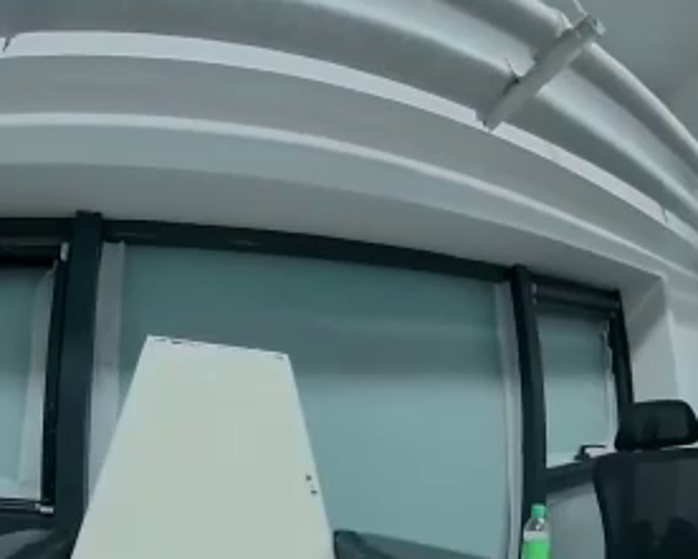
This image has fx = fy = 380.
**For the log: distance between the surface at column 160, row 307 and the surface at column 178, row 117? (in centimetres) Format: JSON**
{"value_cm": 54.6}

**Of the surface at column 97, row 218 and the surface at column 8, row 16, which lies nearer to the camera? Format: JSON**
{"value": "surface at column 8, row 16"}

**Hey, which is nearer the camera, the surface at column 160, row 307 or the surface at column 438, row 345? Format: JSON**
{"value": "surface at column 160, row 307"}

